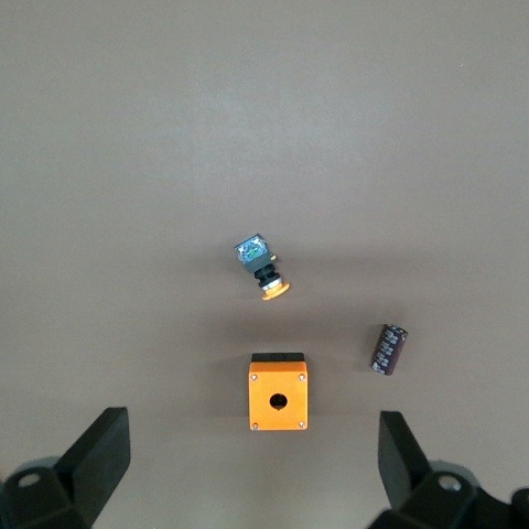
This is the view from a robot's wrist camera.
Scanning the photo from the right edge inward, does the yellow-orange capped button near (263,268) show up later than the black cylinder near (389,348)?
yes
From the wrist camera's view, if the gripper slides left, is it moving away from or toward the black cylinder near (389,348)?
away from
